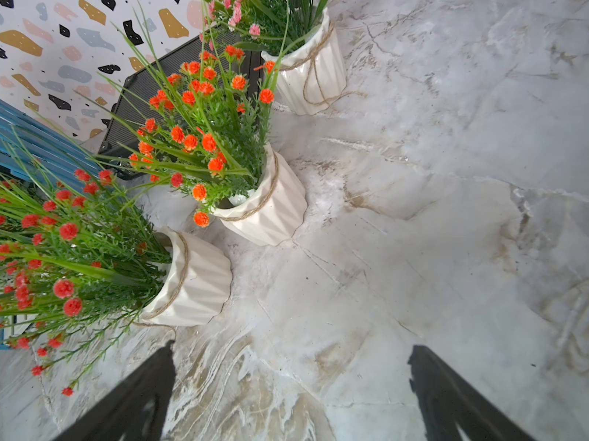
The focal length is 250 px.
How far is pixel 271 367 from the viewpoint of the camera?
0.779 ft

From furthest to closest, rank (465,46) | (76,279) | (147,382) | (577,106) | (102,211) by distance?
(465,46), (577,106), (102,211), (76,279), (147,382)

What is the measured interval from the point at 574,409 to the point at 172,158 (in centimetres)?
30.5

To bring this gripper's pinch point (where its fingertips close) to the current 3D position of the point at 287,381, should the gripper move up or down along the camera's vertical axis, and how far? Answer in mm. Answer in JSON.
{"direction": "down", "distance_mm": 87}

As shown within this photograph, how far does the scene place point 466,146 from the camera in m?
0.236

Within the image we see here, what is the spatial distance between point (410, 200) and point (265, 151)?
0.474 feet

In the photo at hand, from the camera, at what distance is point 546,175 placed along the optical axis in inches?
7.93

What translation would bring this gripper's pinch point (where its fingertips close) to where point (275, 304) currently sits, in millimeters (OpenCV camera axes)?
(-20, 32, 164)

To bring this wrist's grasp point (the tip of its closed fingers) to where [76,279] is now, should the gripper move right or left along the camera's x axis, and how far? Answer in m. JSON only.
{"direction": "left", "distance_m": 0.133}

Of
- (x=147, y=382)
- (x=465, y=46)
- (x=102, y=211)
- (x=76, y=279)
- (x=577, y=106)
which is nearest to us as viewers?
(x=147, y=382)

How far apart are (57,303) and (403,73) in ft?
1.289

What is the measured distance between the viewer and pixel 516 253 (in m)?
0.191

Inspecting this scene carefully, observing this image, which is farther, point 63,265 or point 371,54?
point 371,54

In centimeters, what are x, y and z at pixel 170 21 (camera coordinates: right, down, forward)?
(-23.5, -35.3, 46.6)

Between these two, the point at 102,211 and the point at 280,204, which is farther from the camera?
the point at 280,204

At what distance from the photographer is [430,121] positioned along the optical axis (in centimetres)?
26.1

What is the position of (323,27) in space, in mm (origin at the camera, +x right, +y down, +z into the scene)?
(32, -195, 266)

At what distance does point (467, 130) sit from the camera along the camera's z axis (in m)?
0.241

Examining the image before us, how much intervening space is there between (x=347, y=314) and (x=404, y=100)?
0.229m

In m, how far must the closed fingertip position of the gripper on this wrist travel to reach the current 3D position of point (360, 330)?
0.140

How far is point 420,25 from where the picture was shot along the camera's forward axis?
314mm

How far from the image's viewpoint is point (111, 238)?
181 millimetres

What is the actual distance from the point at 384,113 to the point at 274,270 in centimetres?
21.2

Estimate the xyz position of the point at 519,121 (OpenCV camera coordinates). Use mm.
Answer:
(204, -84, 224)

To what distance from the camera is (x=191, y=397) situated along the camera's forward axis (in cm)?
26.0

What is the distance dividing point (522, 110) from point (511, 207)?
0.093 m

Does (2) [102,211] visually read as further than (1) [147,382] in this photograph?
Yes
